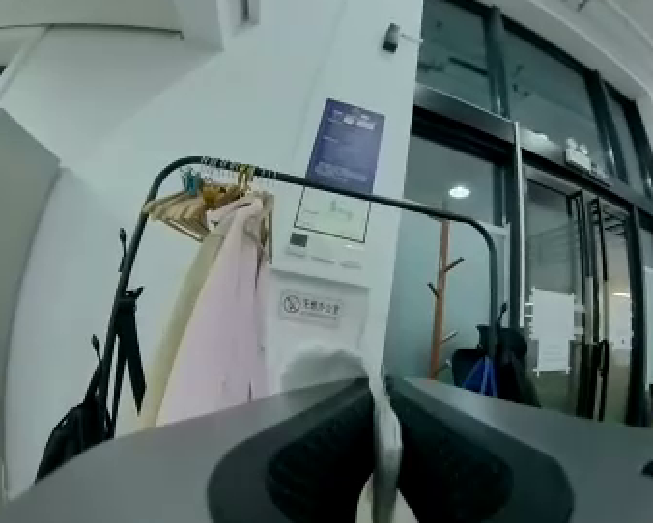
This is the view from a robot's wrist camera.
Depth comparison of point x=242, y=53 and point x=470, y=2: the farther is point x=470, y=2.
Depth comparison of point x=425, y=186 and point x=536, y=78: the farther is point x=536, y=78.
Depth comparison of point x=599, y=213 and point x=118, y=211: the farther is point x=599, y=213.
